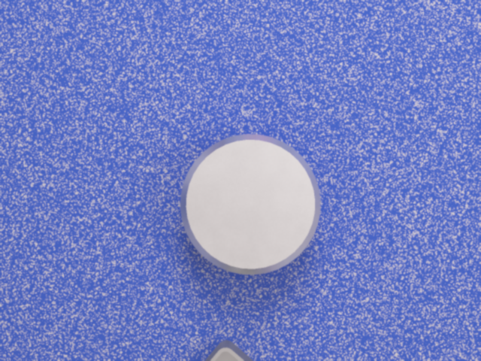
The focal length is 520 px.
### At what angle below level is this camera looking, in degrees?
88 deg.

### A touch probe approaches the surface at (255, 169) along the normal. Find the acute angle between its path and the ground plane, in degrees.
90 deg.

